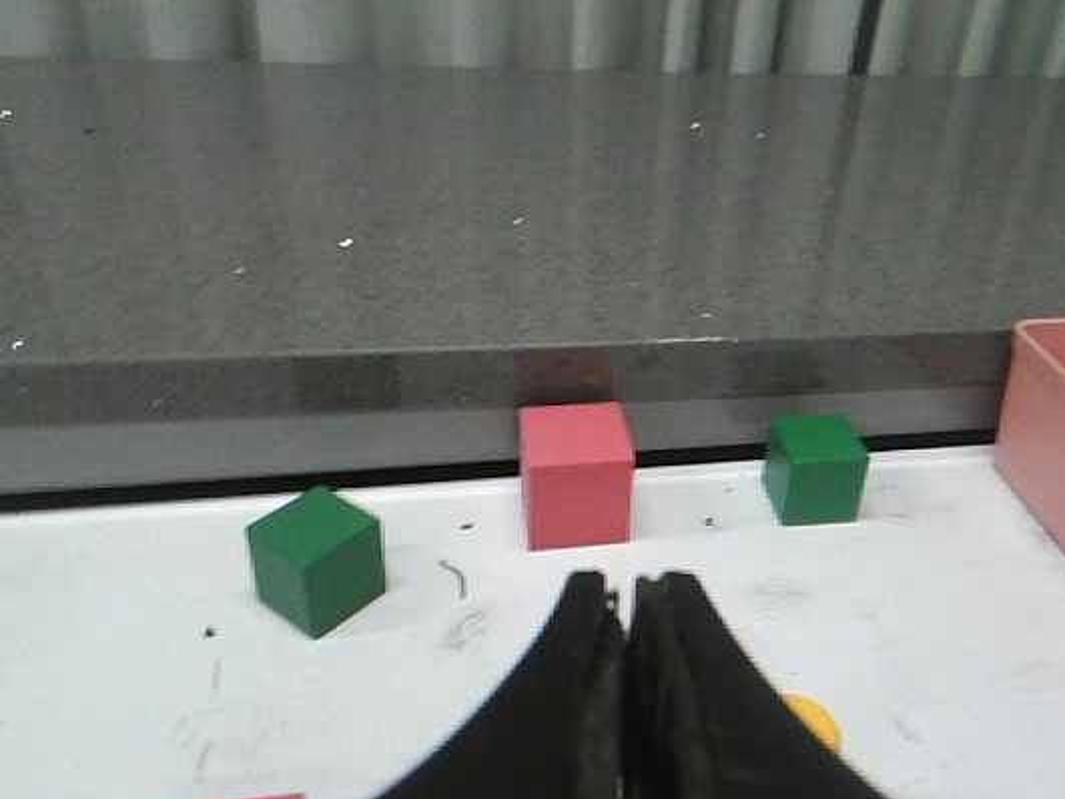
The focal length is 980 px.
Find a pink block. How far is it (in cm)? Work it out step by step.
Position in the image: (576, 444)
Edge pixels: (574, 406), (583, 544)
Apparent size = √((583 − 574)² + (544 − 406)²) = 138 px
Real size ≈ 8.1 cm
Depth = focal length × real size ÷ apparent size = 980 × 8.1 ÷ 138 = 57.5 cm
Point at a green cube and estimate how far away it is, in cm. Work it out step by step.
Position in the image: (317, 545)
Edge pixels: (260, 597), (377, 519)
Apparent size = √((377 − 260)² + (597 − 519)²) = 141 px
Real size ≈ 7.4 cm
Depth = focal length × real size ÷ apparent size = 980 × 7.4 ÷ 141 = 51.4 cm
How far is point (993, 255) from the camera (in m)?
0.73
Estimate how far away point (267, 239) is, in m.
0.68
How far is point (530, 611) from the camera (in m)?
0.53
